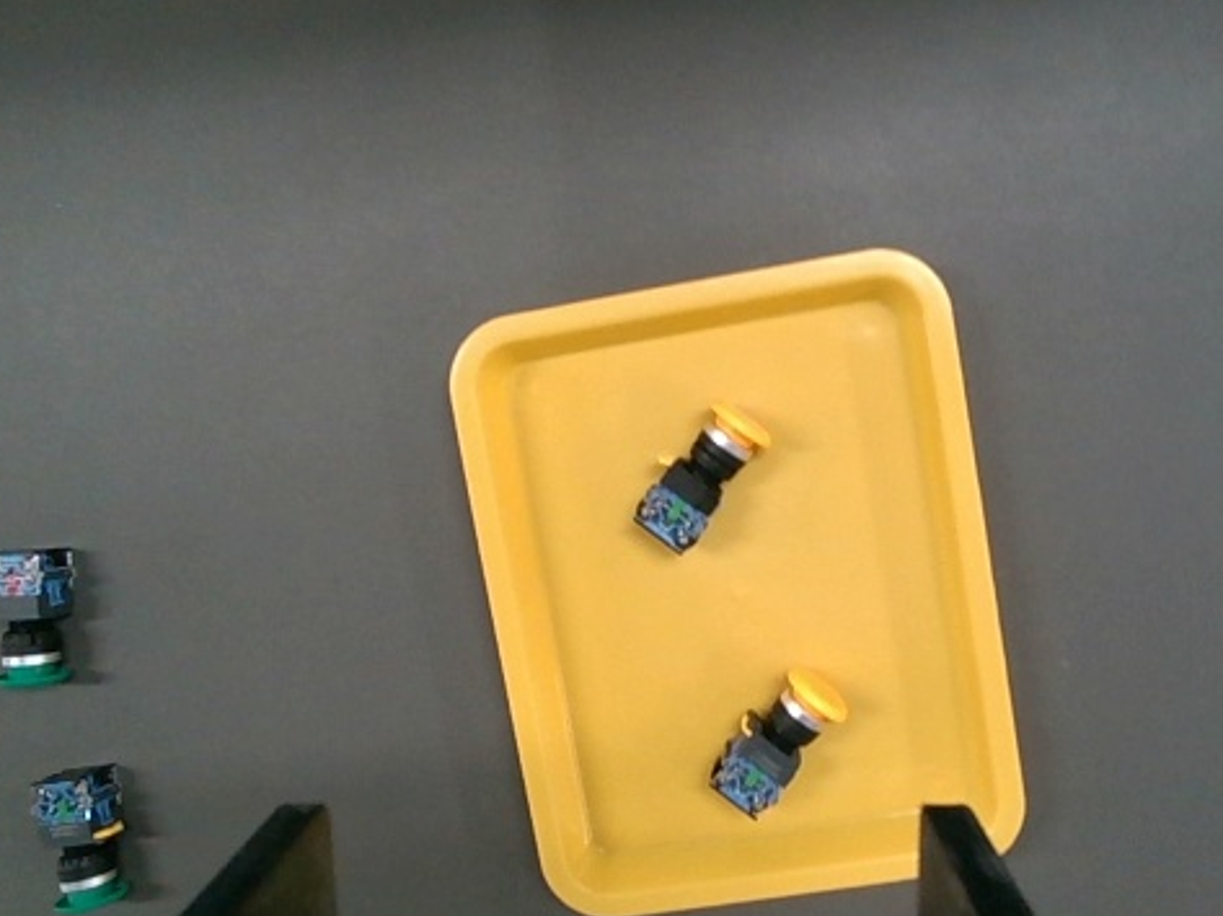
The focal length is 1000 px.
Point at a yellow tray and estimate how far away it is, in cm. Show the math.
Location: (839, 562)
Endpoints: (690, 283), (791, 893)
Span in the image = sqrt((791 - 690)**2 + (893 - 283)**2) = 618 px
Actual span ~ 33.2 cm
Depth = focal length * actual span / span in the image = 1000 * 33.2 / 618 = 53.7 cm
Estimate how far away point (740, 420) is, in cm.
51.7
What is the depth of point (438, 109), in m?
0.549
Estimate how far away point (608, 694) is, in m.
0.568
